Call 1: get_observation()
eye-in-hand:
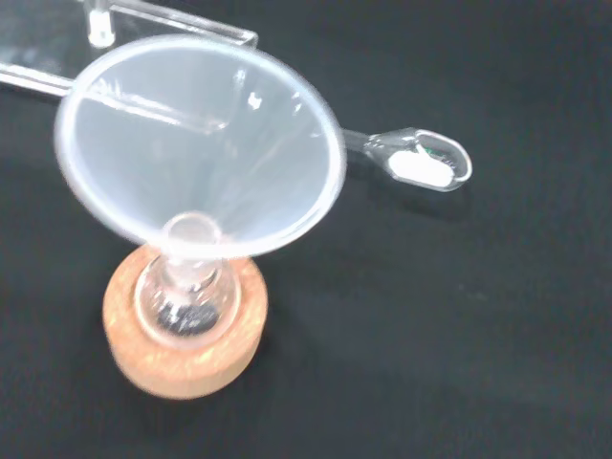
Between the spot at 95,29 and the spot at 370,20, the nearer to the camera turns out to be the spot at 95,29.
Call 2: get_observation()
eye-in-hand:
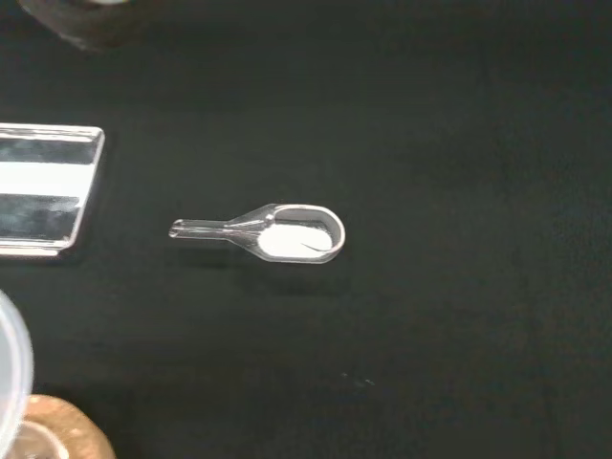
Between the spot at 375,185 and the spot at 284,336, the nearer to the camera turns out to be the spot at 284,336.
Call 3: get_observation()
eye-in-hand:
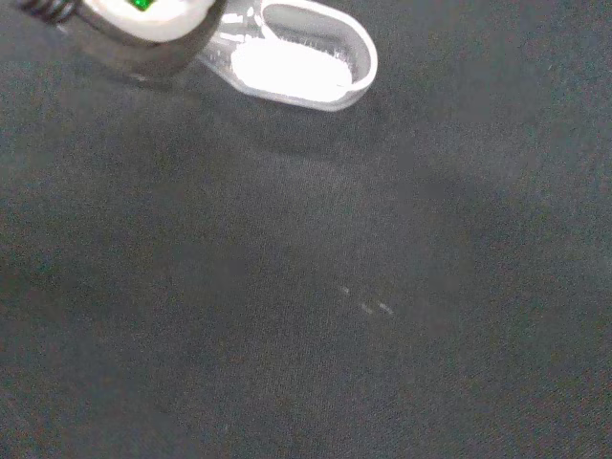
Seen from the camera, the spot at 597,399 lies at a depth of 19 centimeters.
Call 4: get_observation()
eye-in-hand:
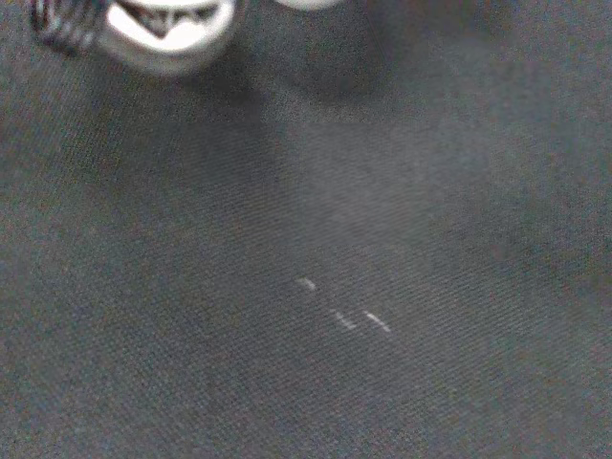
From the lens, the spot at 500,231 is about 12 centimeters away.
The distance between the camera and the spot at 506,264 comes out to 12 centimeters.
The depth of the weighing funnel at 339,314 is 11 centimeters.
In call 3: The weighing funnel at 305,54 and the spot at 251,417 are 13 centimeters apart.
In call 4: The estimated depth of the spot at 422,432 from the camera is 11 centimeters.
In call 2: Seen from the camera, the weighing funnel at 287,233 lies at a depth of 36 centimeters.
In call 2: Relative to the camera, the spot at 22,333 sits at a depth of 18 centimeters.
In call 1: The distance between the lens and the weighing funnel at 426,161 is 40 centimeters.
